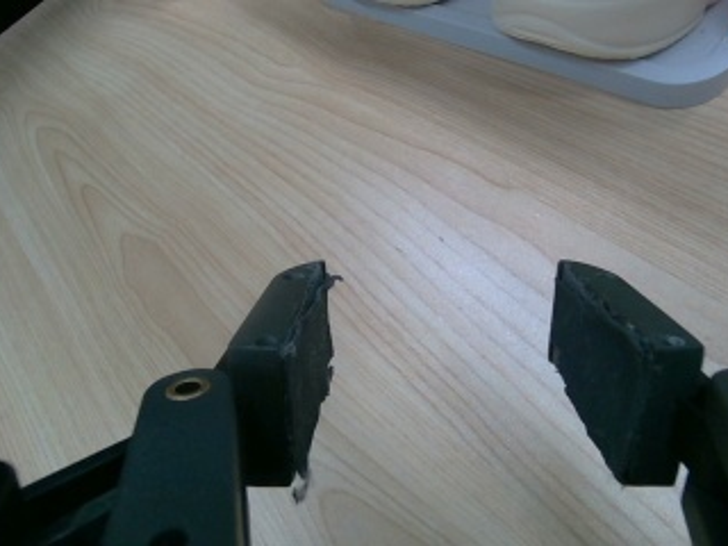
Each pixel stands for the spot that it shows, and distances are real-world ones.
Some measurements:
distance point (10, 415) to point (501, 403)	21.6 centimeters
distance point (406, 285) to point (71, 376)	15.7 centimeters
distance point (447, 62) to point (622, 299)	19.3 centimeters
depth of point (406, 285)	19.0 centimeters
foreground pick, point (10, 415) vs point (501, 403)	Point (501, 403)
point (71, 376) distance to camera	23.0 centimeters
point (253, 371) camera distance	7.2 centimeters
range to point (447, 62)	24.0 centimeters
